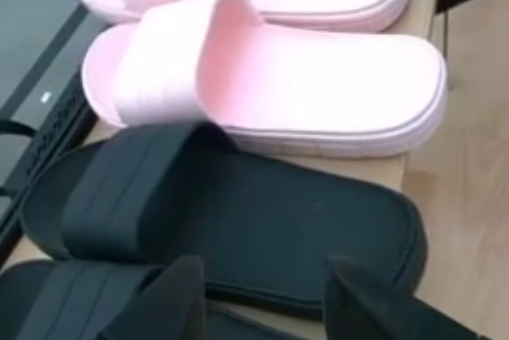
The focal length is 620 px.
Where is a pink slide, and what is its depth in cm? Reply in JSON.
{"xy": [312, 93], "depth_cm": 37.7}
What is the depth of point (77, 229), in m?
0.330
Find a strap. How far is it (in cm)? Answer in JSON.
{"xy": [116, 210], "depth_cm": 32.3}
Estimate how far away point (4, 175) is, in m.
1.838
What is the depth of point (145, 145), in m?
0.349
